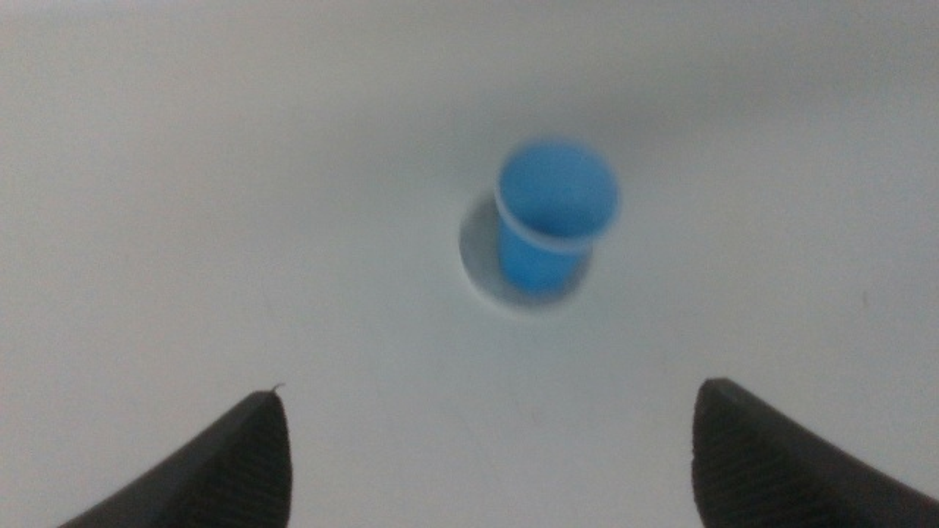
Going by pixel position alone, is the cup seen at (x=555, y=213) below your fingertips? No.
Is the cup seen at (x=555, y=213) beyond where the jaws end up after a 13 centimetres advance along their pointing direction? Yes.
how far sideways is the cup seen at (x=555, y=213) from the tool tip About 49 millimetres right, I think.
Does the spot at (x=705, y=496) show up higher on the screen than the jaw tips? No.
